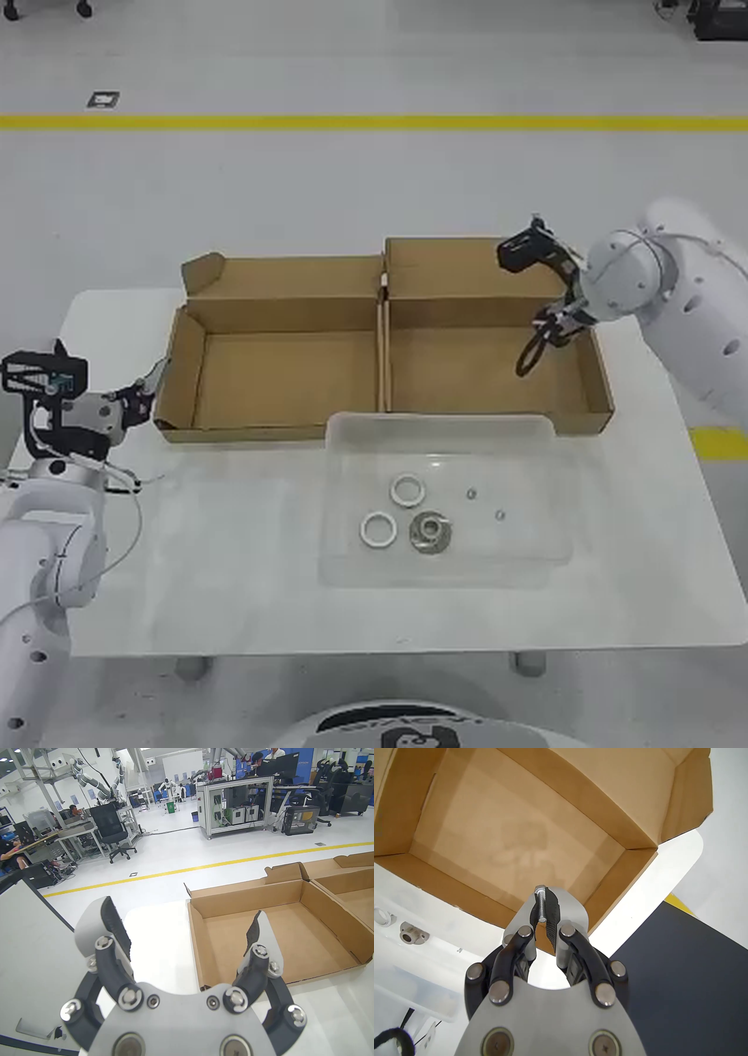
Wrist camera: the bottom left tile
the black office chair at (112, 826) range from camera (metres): 2.69
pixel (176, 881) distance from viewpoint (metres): 1.94
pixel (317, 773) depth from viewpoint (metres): 2.80
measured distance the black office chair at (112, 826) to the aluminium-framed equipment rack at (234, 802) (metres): 2.53
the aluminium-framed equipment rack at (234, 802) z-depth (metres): 2.87
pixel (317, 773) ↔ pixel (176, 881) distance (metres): 4.06
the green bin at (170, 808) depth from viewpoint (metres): 5.46
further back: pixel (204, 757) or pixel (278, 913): pixel (204, 757)
